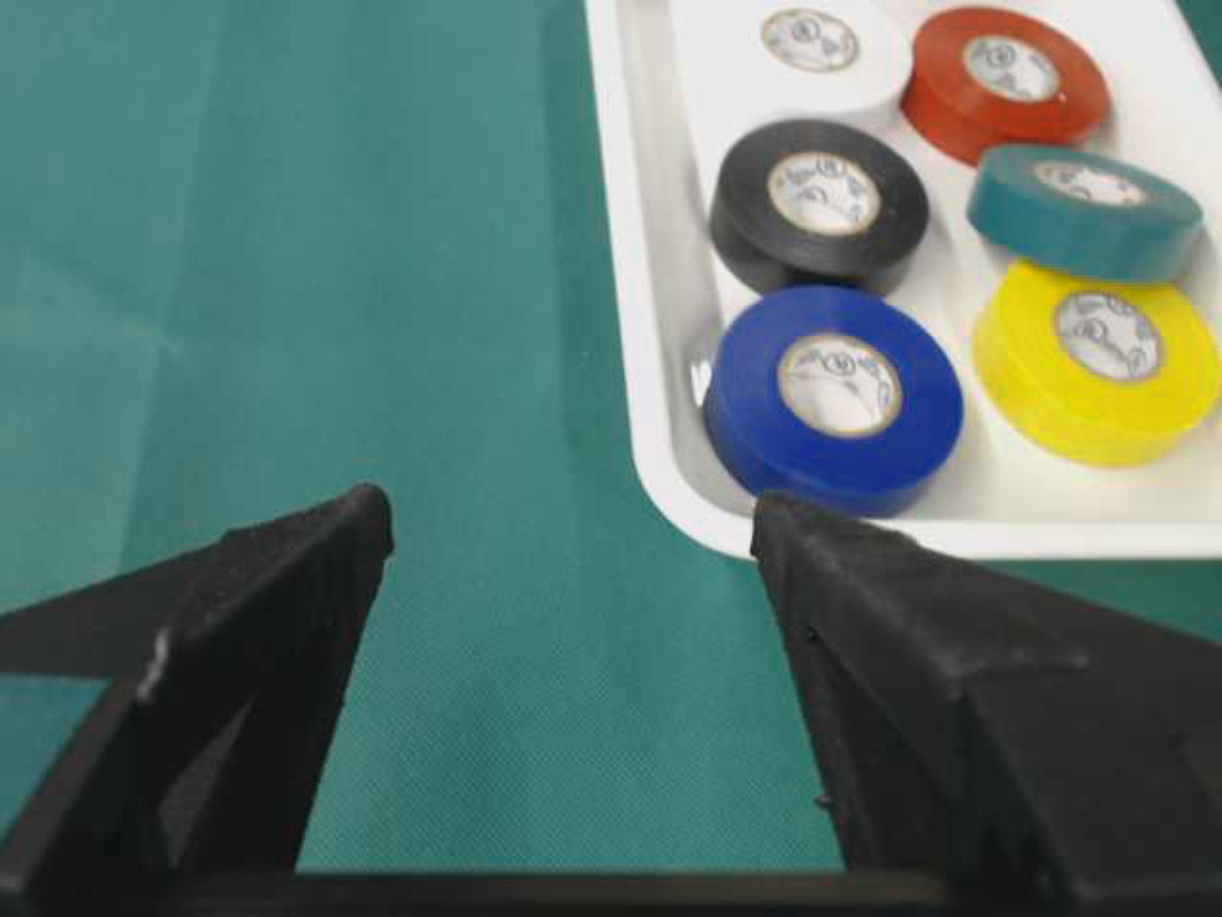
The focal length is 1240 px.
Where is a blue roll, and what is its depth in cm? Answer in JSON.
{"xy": [833, 402], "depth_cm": 38.3}
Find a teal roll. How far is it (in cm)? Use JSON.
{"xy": [1083, 214], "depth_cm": 38.6}
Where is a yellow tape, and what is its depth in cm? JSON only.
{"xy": [1104, 371], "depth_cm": 40.9}
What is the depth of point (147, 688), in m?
0.087
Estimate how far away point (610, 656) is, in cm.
33.2
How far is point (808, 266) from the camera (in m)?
0.389
